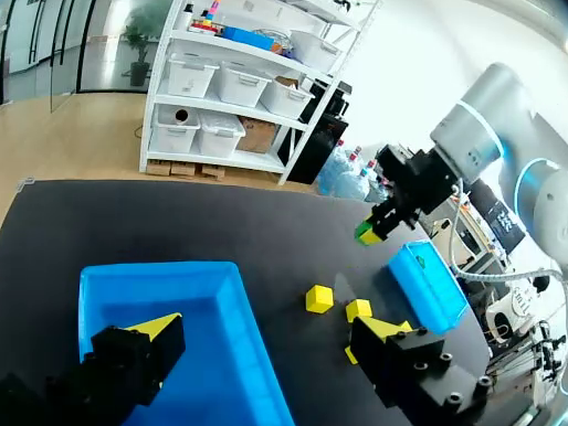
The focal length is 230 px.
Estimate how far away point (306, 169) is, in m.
1.928
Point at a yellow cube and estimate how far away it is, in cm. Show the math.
Location: (318, 299)
Endpoints: (305, 299), (333, 299)
Size in the image = 333 − 305 = 28 px
Physical size ≈ 4.2 cm
Distance from the camera = focal length × physical size / size in the image = 230 × 4.2 / 28 = 34.5 cm
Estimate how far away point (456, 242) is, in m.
1.513
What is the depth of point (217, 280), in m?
0.261
